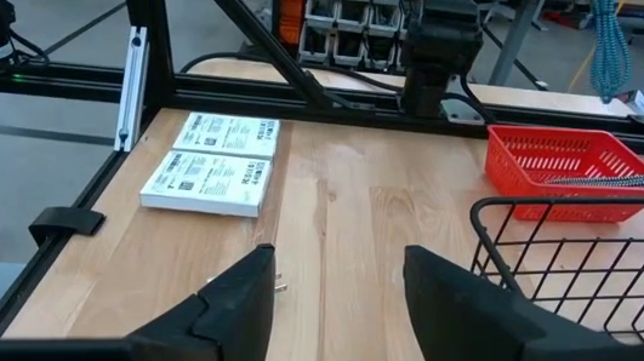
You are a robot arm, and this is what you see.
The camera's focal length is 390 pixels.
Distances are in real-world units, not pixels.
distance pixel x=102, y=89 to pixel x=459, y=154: 48.3 cm
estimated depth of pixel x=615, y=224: 43.7 cm
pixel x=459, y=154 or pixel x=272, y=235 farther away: pixel x=459, y=154
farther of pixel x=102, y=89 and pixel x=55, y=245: pixel x=102, y=89
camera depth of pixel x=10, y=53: 52.5 cm
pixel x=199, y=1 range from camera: 351.3 cm
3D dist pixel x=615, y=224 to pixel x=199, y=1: 376.5 cm
